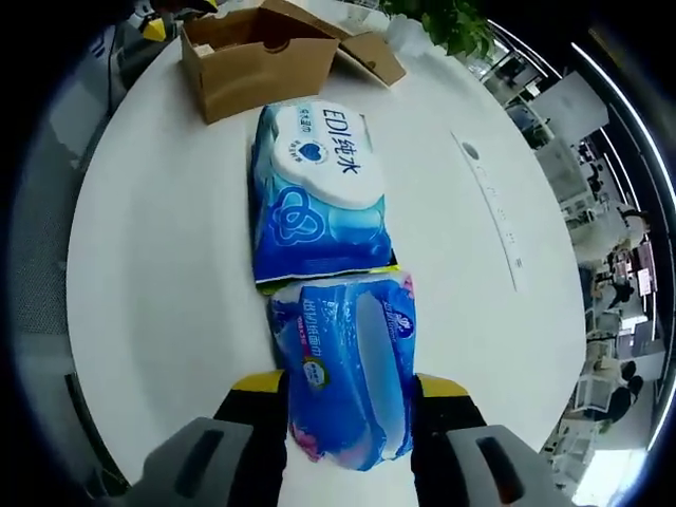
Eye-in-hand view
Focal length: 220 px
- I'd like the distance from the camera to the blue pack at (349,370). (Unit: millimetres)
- 105 mm
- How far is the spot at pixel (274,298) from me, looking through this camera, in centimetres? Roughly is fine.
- 14 cm
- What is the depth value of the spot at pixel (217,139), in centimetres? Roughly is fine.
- 17 cm
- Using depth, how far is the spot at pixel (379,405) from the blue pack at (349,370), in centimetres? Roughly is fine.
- 3 cm
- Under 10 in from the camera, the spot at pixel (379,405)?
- yes
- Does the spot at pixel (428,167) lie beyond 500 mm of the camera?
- no
